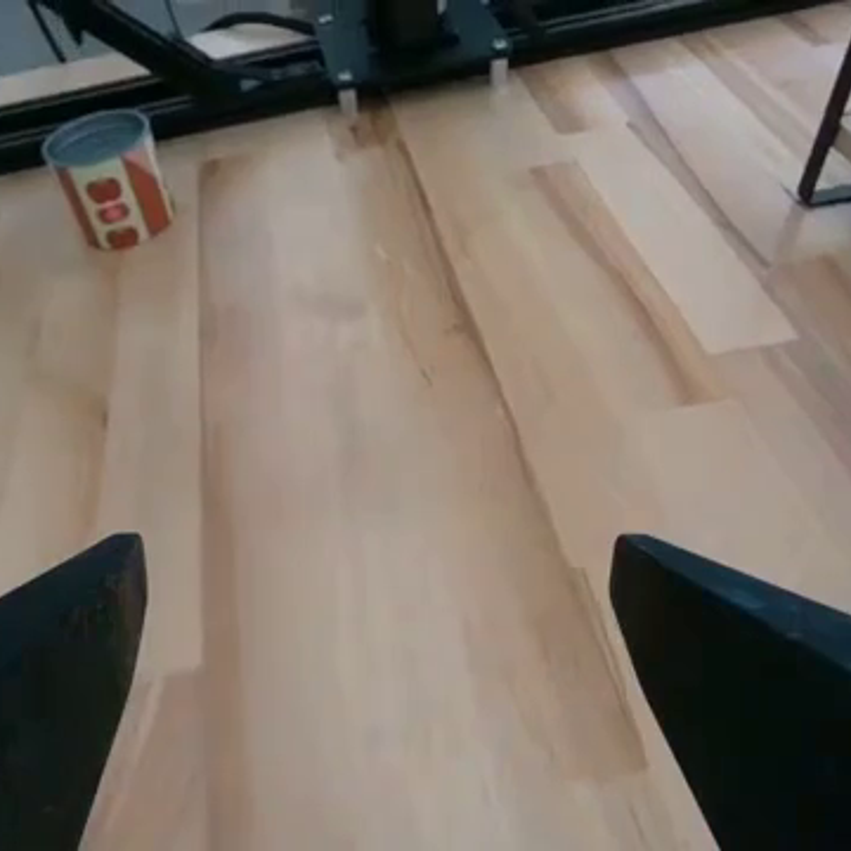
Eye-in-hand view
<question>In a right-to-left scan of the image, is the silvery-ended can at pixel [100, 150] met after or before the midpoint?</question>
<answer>after</answer>
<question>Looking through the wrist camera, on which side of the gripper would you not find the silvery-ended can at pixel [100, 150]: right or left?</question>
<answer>right</answer>
